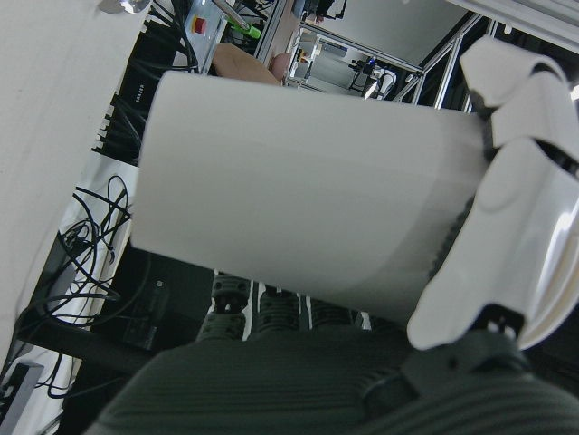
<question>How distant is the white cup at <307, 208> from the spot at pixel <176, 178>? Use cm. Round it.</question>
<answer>4 centimetres</answer>
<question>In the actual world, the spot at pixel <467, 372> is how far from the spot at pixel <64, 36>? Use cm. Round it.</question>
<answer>40 centimetres</answer>
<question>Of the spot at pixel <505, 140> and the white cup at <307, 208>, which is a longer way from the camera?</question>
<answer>The white cup at <307, 208></answer>
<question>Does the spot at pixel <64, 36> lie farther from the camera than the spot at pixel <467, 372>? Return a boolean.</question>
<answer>True</answer>
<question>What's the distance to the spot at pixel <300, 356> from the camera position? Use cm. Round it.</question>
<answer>9 centimetres</answer>
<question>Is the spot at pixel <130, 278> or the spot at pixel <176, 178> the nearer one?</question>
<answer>The spot at pixel <176, 178></answer>
